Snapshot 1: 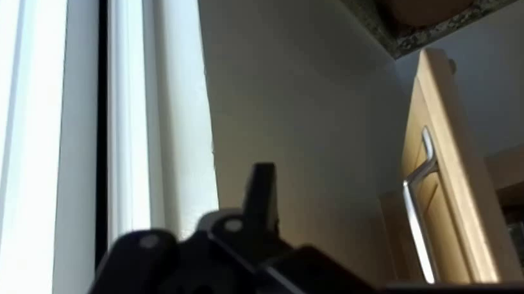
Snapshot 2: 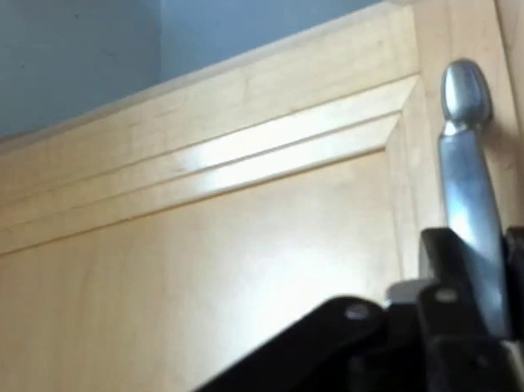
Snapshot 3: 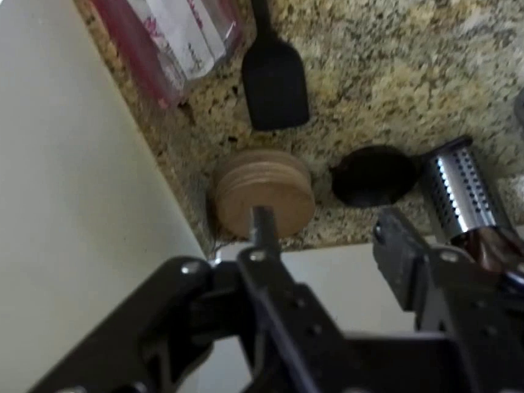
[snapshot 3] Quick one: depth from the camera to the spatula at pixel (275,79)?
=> 687 mm
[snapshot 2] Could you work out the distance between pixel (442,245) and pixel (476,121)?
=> 53 mm
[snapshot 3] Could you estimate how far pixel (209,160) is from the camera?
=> 831 mm
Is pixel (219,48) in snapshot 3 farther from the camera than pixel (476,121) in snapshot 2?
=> yes
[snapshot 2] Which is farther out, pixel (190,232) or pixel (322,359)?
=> pixel (190,232)
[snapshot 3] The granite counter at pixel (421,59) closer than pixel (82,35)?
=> no
